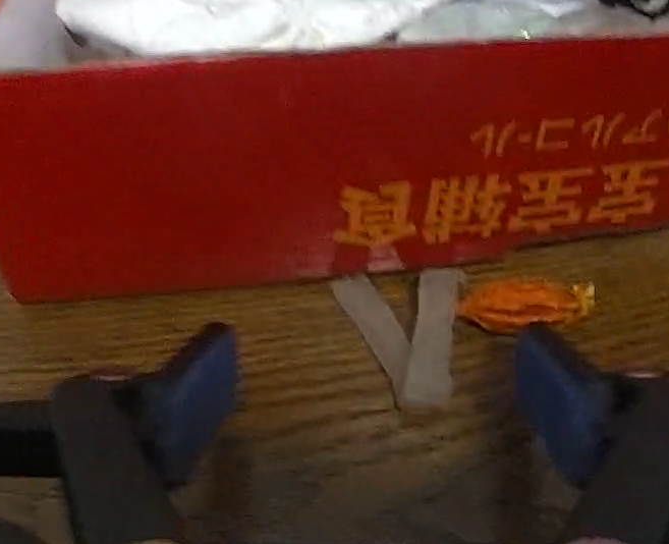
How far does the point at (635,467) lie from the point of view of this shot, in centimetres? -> 7.8 centimetres or so.
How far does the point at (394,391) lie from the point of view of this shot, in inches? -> That's 6.8 inches.
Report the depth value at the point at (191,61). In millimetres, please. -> Roughly 140 millimetres.
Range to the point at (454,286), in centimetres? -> I'd say 18.4 centimetres.
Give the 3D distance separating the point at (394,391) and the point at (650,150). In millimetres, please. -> The distance is about 85 millimetres.
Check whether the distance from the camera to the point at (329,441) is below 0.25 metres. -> yes
